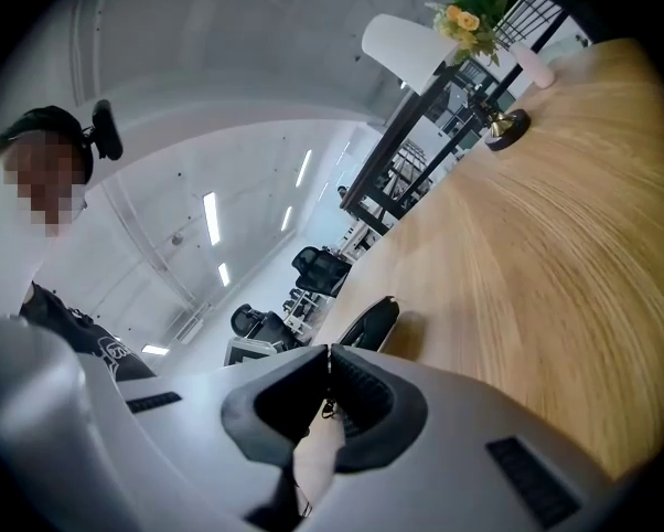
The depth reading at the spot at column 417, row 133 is 4.33 metres.
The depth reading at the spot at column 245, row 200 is 3.65 metres.
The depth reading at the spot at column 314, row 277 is 1.44 metres.
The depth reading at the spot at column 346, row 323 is 0.45 metres.
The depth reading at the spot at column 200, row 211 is 2.68 metres.
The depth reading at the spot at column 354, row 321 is 0.25 metres.
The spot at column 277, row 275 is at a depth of 5.35 metres.
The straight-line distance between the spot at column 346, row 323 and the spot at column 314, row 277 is 1.01 metres.
